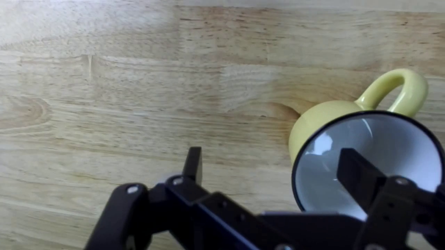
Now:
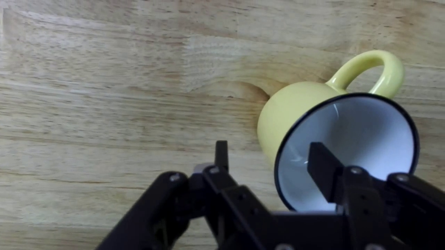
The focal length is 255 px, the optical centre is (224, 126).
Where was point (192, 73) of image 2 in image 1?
[229, 96]
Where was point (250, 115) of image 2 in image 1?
[282, 132]
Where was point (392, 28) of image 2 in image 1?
[429, 44]
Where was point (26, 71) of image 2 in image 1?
[104, 99]
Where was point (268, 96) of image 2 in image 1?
[299, 114]
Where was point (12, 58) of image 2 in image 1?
[95, 90]
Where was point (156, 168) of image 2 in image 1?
hidden
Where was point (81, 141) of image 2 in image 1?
[140, 154]
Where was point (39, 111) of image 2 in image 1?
[112, 129]
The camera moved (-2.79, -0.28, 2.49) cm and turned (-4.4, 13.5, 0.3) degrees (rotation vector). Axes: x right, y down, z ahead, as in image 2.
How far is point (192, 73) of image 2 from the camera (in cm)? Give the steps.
Match in image 1: (229, 96)
Lens distortion: small
With the camera's turn undone = (229, 96) rotated by (4.4, -13.5, -0.3) degrees = (167, 75)
Disparity in x = 167 - 192 = -25 px
Pixels from centre = 167 - 224 = -57 px
Depth = (focal length · move right - pixels from centre · move ahead) / disparity = (255 · (-2.79) - (-57) · 2.49) / (-25) = (-711.45 - (-141.93)) / (-25) = -569.52 / (-25) = 22.8 cm
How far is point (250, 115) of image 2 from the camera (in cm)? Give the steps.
Match in image 1: (282, 132)
Lens distortion: small
With the camera's turn undone = (282, 132) rotated by (4.4, -13.5, -0.3) degrees = (221, 112)
Disparity in x = 221 - 250 = -29 px
Pixels from centre = 221 - 224 = -3 px
Depth = (focal length · move right - pixels from centre · move ahead) / disparity = (255 · (-2.79) - (-3) · 2.49) / (-29) = (-711.45 - (-7.47)) / (-29) = -703.98 / (-29) = 24.3 cm
